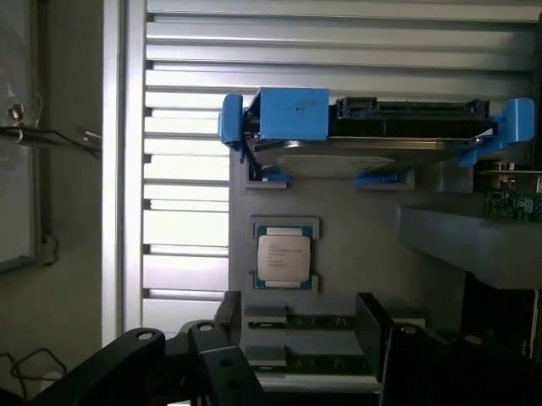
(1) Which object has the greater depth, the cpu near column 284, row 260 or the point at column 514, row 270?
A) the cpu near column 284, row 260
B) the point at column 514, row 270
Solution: A) the cpu near column 284, row 260
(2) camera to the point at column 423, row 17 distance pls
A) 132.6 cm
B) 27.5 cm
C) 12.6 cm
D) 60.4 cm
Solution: B) 27.5 cm
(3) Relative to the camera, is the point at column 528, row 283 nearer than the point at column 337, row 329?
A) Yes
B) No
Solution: A) Yes
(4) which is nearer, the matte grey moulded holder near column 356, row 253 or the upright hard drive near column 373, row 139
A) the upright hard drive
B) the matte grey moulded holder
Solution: A) the upright hard drive
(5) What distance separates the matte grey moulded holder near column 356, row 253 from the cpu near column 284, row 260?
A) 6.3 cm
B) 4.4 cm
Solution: A) 6.3 cm
